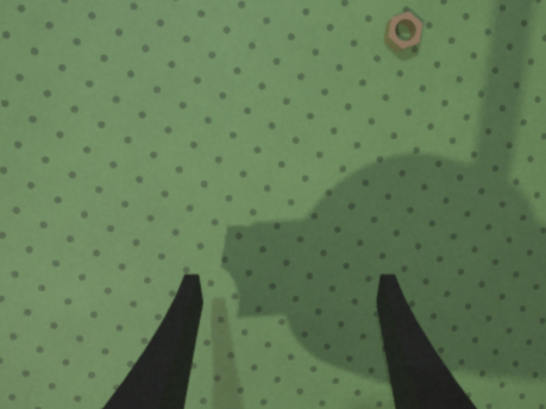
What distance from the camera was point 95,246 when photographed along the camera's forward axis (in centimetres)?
17.9

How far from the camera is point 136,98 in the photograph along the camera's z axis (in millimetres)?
172

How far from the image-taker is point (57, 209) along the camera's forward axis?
0.176 metres

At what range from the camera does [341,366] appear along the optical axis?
0.192 m

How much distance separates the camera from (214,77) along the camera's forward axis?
17.3 cm

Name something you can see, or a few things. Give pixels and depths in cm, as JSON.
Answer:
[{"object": "nut", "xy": [412, 26], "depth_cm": 17.1}]

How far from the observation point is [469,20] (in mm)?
176

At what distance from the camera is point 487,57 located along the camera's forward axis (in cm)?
17.8
